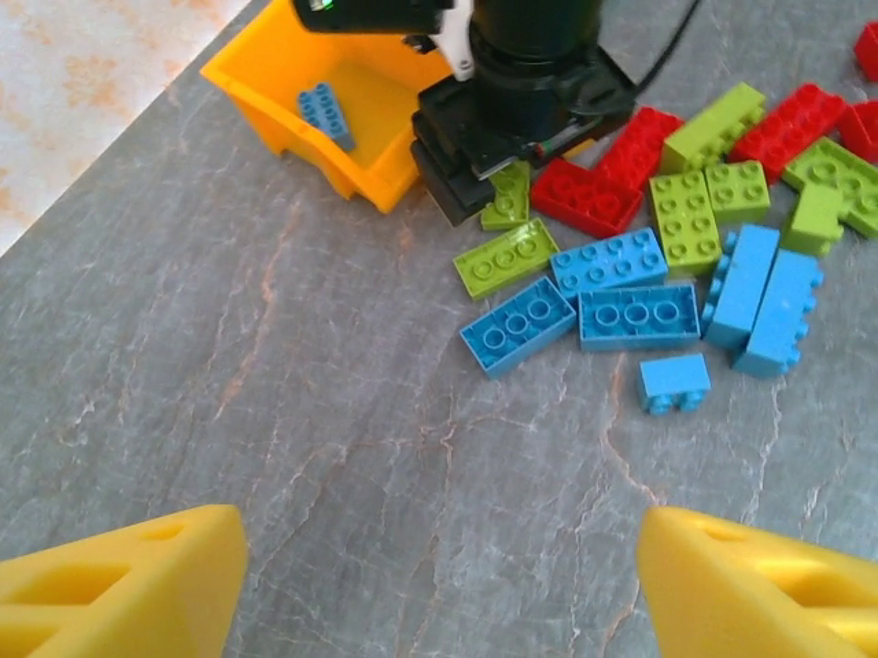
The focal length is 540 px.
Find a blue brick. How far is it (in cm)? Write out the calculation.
Location: (538, 315)
Endpoints: (475, 357), (563, 299)
Apparent size = sqrt((563 - 475)^2 + (357 - 299)^2) = 105 px
Actual size ≈ 6.4 cm
Distance = focal length * actual size / apparent size = 540 * 6.4 / 105 = 32.9 cm
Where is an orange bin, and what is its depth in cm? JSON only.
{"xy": [276, 61], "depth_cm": 43.8}
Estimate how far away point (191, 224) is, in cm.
45.9
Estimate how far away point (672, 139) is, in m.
0.34
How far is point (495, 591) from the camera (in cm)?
29.3
